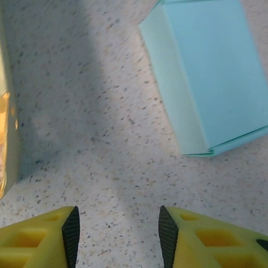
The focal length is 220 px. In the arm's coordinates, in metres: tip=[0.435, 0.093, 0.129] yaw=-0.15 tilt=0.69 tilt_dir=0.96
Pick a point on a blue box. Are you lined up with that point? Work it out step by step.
Blue box: pixel (216, 83)
Where the gripper would land if it went straight down: (76, 192)
Offset right in the picture ~ 0.123 m
Offset up in the picture ~ 0.101 m
Picture right, in the arm's axes = (cos(yaw), sin(yaw)) = (cos(-0.15), sin(-0.15)) = (0.989, -0.149)
Picture up, in the arm's axes = (-sin(yaw), cos(yaw)) = (0.149, 0.989)
Move = offset right * picture right + offset up * picture up = 0.123 * (0.989, -0.149) + 0.101 * (0.149, 0.989) = (0.137, 0.082) m
New position = tip + move = (0.435, 0.093) + (0.137, 0.082) = (0.572, 0.175) m
Distance to move = sqrt(0.137**2 + 0.082**2) = 0.160 m
Lined up (within 0.02 m)? 0.160 >= 0.02, so no
